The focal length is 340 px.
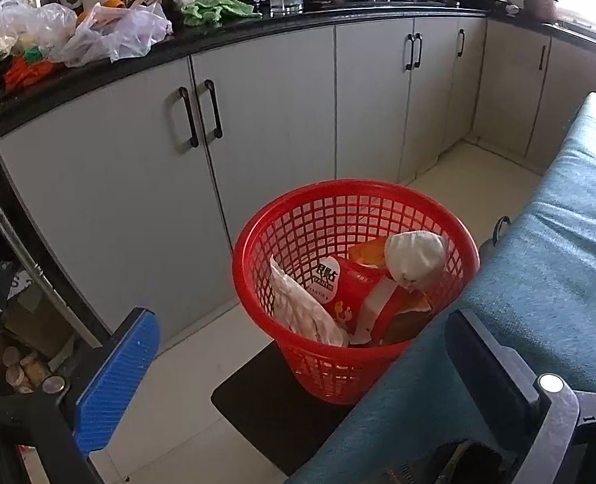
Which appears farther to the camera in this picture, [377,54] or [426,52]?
[426,52]

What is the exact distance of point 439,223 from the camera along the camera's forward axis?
308 millimetres

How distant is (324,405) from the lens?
0.348 meters

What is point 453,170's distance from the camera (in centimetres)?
149.3

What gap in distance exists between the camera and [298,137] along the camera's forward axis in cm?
83.2

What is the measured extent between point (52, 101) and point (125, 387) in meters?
0.535

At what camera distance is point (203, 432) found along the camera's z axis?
2.427 ft

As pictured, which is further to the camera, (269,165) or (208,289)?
(208,289)

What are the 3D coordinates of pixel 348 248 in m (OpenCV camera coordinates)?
(0.055, 0.008, 0.361)

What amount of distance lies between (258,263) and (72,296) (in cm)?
57.5

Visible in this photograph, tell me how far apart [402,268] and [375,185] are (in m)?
0.108

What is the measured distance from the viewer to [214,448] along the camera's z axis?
2.322 ft

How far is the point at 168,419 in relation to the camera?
76.1cm

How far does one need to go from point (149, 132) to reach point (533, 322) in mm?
631

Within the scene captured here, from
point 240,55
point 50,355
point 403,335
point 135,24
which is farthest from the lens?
point 50,355

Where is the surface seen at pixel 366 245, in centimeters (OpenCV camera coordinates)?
(7.3, 0.4, 35.7)

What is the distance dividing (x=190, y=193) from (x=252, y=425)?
513 mm

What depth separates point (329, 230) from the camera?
0.377 metres

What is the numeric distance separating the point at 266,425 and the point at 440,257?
254 millimetres

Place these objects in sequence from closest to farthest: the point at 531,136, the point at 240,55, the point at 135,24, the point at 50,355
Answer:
the point at 135,24
the point at 240,55
the point at 50,355
the point at 531,136

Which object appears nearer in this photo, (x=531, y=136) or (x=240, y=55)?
(x=240, y=55)

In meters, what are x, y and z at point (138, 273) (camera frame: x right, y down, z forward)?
(-0.364, 0.076, 0.709)

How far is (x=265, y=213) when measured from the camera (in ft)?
1.044
